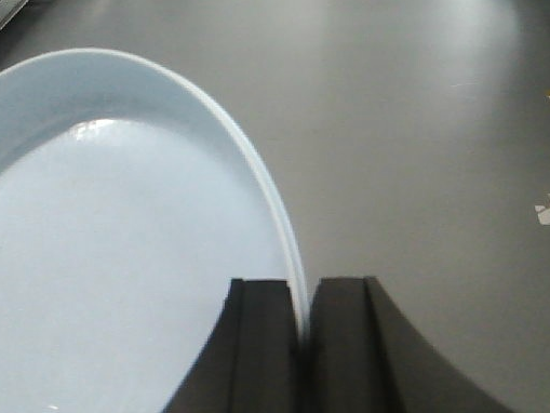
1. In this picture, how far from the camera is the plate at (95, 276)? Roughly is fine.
I'd say 17 cm.
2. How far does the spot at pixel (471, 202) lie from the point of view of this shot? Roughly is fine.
It's about 154 cm away.
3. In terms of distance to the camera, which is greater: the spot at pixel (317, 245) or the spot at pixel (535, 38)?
The spot at pixel (535, 38), it's more distant.
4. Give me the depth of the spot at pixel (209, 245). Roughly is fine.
Roughly 16 cm from the viewpoint.
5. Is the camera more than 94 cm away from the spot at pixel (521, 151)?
yes
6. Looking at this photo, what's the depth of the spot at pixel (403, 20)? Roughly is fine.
228 cm or so.
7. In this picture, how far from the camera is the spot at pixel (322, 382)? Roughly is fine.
The spot at pixel (322, 382) sits about 9 cm away.
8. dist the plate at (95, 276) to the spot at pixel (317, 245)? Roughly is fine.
Roughly 126 cm in a straight line.
